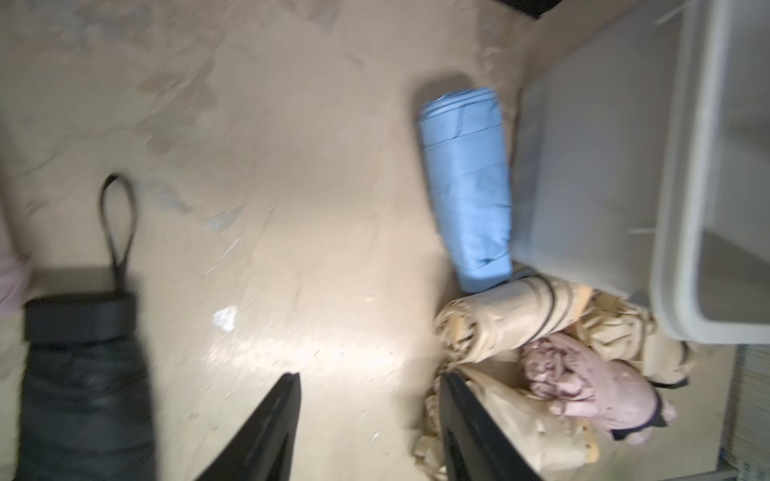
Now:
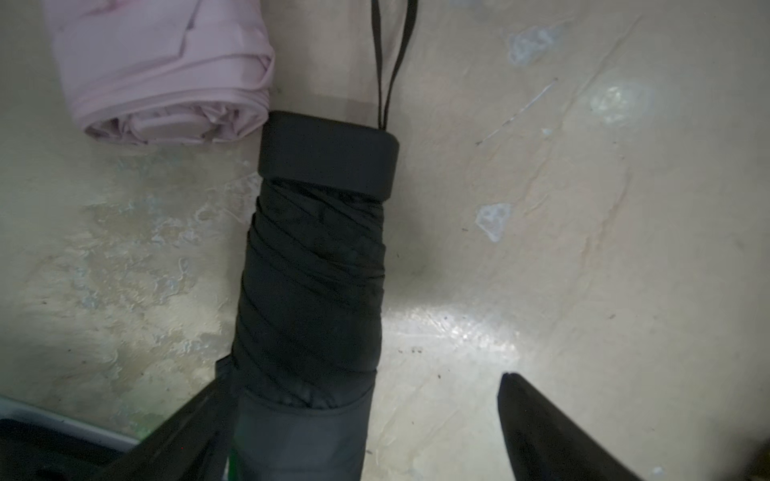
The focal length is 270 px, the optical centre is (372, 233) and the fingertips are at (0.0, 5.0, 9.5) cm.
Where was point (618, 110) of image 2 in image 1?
[281, 243]
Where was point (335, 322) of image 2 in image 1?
[95, 423]
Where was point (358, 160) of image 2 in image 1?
[97, 320]
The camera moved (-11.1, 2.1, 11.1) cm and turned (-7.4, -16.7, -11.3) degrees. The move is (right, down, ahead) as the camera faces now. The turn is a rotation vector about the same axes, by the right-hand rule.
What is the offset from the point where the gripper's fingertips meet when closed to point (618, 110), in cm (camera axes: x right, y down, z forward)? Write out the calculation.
In image 1: (281, 243)
Lens distortion: small
Without the rotation = (281, 243) rotated by (7.4, 16.7, 11.3) degrees = (365, 199)
Disparity in x = 365 − 618 = -253 px
Pixels from centre = 365 − 372 = -7 px
Depth = (focal length × move right − pixels from centre × move ahead) / disparity = (270 × (-11.1) − (-7) × 11.1) / (-253) = (-2997 − (-77.7)) / (-253) = -2919.3 / (-253) = 11.5 cm
Right of the camera ≈ 10.5 cm
Down from the camera ≈ -4.9 cm
From the fingertips = (right, down, depth) − fingertips = (10.5, -4.9, 11.5) − (0.0, 5.0, 9.5) = (10.5, -9.9, 2.0) cm
If I closed now, would that point be between the fingertips? no
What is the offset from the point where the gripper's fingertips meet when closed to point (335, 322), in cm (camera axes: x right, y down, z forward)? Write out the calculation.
In image 1: (95, 423)
Lens distortion: small
Without the rotation = (95, 423) rotated by (7.4, 16.7, 11.3) degrees = (213, 308)
Disparity in x = 213 − 335 = -122 px
Pixels from centre = 213 − 372 = -159 px
Depth = (focal length × move right − pixels from centre × move ahead) / disparity = (270 × (-11.1) − (-159) × 11.1) / (-122) = (-2997 − (-1764.9)) / (-122) = -1232.1 / (-122) = 10.1 cm
Right of the camera ≈ -1.4 cm
Down from the camera ≈ 3.2 cm
From the fingertips = (right, down, depth) − fingertips = (-1.4, 3.2, 10.1) − (0.0, 5.0, 9.5) = (-1.4, -1.8, 0.6) cm
If I closed now, would that point be between the fingertips? maybe
